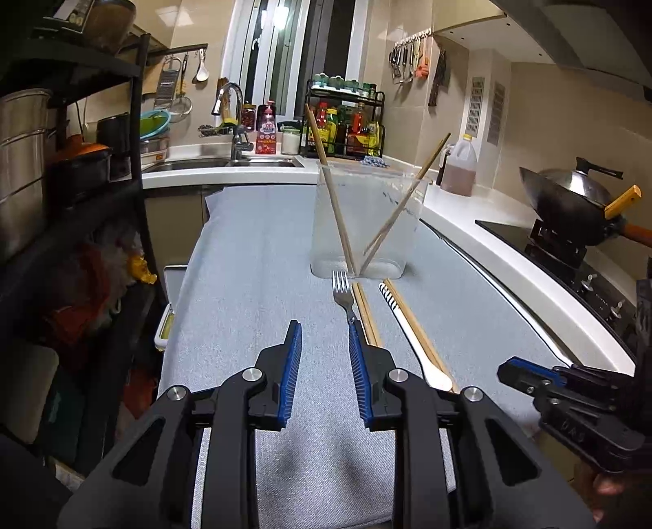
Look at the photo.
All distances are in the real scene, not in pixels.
The estimated distance from the spot at pixel column 118, row 248 to the spot at pixel column 492, row 94 is 156.3cm.
The distance from the camera to the spot at pixel column 492, row 94 comes out to 68.8cm.
Relative to the camera, the spot at pixel column 386, row 336 sits at a depth of 26.2cm.
In this image, the depth of the spot at pixel column 118, row 248 is roughly 63.9cm.
